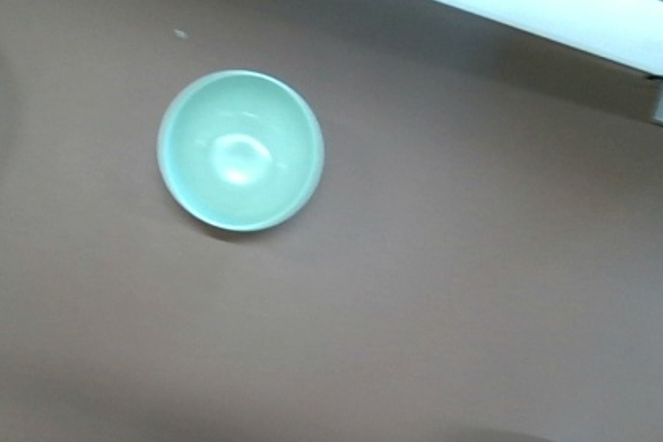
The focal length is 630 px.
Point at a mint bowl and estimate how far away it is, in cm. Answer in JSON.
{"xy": [239, 138], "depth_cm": 56.9}
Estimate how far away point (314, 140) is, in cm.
54.2
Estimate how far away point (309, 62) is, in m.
0.586
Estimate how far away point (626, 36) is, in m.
0.589
